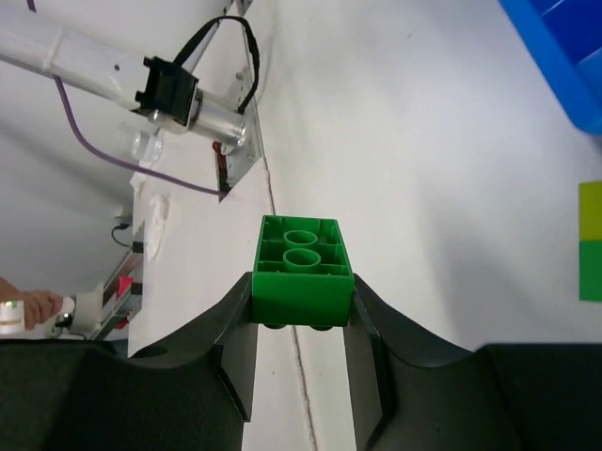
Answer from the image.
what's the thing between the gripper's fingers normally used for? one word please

building

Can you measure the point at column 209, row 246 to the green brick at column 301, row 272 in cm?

51.3 cm.

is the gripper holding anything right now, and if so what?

yeah, it's holding a green toy brick with its hollow underside showing.

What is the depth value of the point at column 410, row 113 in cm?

33.7 cm.

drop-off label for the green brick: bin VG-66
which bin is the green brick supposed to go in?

it should go in bin VG-66.

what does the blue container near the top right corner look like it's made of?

blue plastic

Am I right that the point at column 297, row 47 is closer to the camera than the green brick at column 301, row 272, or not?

Nope.

